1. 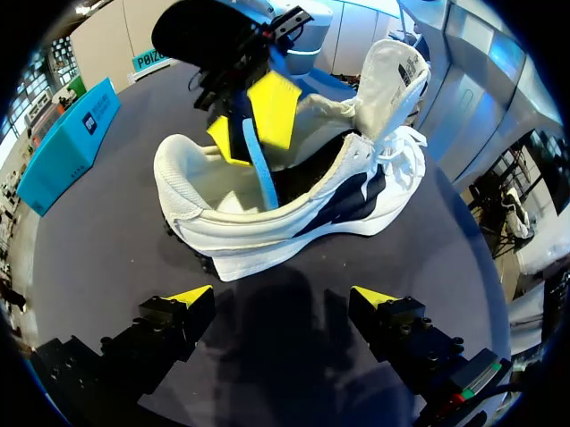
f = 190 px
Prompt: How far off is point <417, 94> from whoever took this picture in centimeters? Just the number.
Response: 6.9

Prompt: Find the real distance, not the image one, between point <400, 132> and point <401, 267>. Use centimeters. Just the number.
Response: 13.9

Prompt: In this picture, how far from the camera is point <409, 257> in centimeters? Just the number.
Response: 17.8

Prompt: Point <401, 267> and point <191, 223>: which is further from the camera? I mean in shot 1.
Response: point <401, 267>

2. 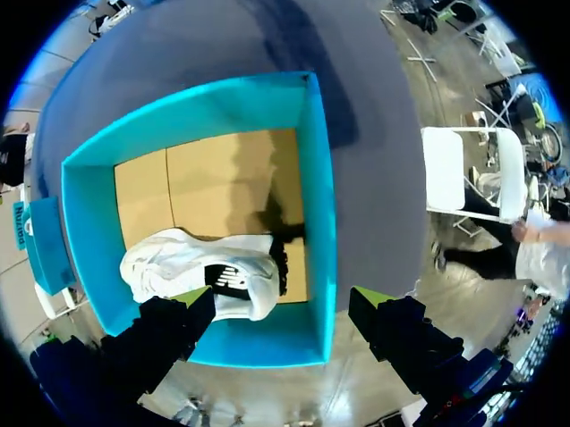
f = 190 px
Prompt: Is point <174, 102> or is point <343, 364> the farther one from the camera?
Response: point <343, 364>

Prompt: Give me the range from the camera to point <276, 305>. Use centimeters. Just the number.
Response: 29.6

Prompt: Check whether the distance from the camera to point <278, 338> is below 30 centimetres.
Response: Yes.

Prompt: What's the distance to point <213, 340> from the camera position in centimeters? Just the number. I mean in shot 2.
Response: 20.1

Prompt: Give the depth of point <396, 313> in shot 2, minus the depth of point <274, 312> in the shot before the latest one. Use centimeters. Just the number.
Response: -8.8

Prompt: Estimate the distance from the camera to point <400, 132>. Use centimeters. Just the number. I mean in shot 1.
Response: 12.6

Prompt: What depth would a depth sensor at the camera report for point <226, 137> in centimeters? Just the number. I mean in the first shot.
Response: 10.4

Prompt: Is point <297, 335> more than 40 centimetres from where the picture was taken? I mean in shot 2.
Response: No.

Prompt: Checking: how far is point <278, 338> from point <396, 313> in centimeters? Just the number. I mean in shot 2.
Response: 20.0

